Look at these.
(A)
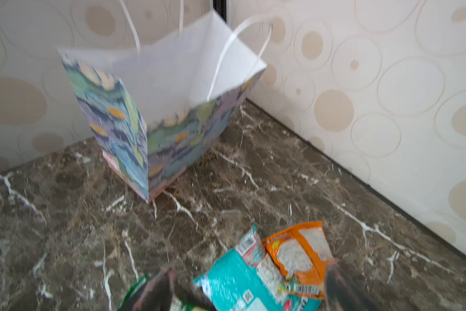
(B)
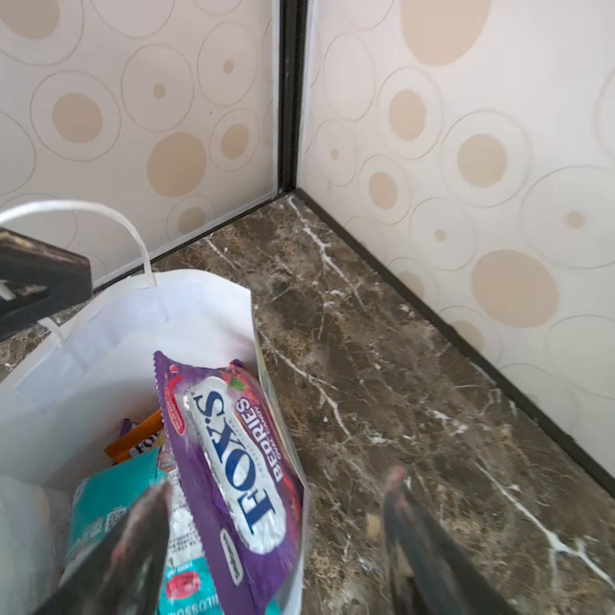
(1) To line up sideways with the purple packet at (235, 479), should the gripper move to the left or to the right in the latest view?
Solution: left
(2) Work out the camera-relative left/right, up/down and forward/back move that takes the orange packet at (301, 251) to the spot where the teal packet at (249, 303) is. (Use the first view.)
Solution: left: 0.083 metres; down: 0.060 metres; back: 0.026 metres
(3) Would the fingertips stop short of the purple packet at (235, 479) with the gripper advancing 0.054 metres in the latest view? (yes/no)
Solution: yes
